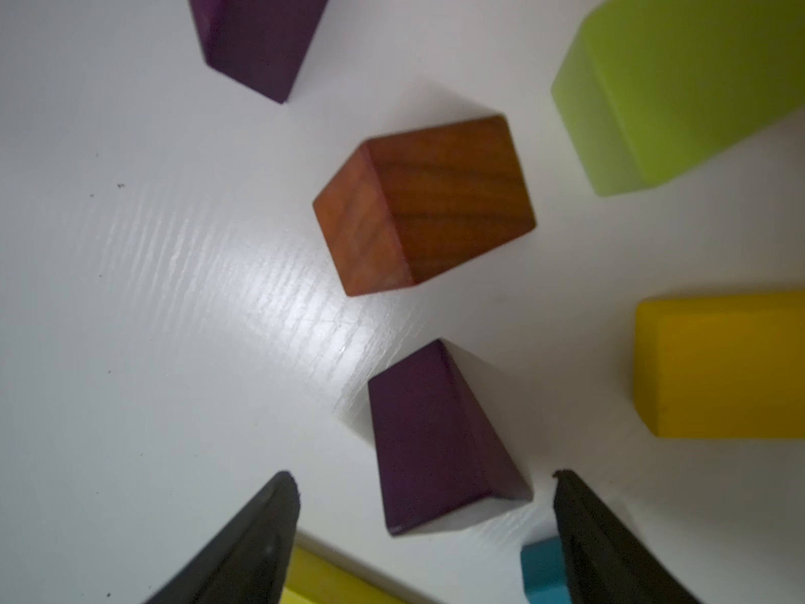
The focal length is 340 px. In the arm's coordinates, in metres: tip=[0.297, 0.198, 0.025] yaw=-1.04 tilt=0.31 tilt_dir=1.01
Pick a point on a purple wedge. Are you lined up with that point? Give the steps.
Purple wedge: at (436, 438)
Where the gripper would land: (421, 493)
Gap right in the picture: about 0.003 m
Gap up in the picture: about 0.015 m
Picture right, in the arm's axes = (cos(yaw), sin(yaw)) = (cos(-1.04), sin(-1.04)) = (0.506, -0.862)
Picture up, in the arm's axes = (-sin(yaw), cos(yaw)) = (0.862, 0.506)
Move = gap right * picture right + gap up * picture up = 0.003 * (0.506, -0.862) + 0.015 * (0.862, 0.506) = (0.014, 0.005) m
Target = tip + move = (0.297, 0.198) + (0.014, 0.005) = (0.311, 0.203) m
Distance to move = sqrt(0.014^2 + 0.005^2) = 0.015 m
Lined up (within 0.02 m)? 0.015 < 0.02, so yes
